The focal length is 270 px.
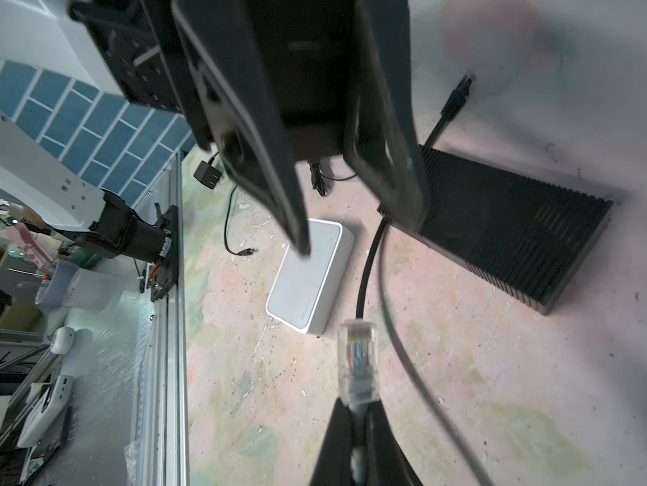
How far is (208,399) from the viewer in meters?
0.343

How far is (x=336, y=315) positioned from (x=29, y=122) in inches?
31.72

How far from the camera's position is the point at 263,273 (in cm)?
35.8

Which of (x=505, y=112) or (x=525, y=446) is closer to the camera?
(x=525, y=446)

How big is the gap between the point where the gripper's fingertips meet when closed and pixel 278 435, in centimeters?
20.7

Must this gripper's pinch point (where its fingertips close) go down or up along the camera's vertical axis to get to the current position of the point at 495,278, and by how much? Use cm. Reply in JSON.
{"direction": "up", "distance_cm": 3.3}

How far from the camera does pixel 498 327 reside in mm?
170

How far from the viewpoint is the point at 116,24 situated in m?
0.162

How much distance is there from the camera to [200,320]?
16.38 inches

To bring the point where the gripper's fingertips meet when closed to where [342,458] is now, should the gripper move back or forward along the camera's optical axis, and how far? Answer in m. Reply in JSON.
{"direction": "back", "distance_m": 0.026}

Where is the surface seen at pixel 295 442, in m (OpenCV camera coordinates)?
(-0.024, 0.167, 0.243)

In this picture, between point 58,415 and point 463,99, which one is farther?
point 58,415

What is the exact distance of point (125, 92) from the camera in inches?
7.59

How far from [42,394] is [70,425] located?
18.0 centimetres

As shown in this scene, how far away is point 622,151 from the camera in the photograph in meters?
0.158

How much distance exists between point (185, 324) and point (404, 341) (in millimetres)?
360

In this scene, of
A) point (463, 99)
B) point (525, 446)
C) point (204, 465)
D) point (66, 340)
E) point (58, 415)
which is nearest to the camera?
point (525, 446)

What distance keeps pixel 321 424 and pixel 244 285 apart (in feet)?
0.653

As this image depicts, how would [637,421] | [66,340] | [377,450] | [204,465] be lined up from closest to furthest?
[377,450], [637,421], [204,465], [66,340]

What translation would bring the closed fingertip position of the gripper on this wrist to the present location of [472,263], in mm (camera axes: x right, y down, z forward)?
(89, -41, 78)

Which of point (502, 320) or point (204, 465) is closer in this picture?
point (502, 320)

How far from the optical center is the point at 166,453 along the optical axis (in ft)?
1.180

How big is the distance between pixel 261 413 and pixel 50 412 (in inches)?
24.01

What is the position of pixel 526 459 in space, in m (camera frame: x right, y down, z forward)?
(0.116, 0.116, 0.139)

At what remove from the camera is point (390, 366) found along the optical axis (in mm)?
210

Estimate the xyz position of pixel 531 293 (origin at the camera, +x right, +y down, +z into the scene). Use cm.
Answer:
(11.9, 2.7, 14.3)

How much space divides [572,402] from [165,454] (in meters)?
0.440
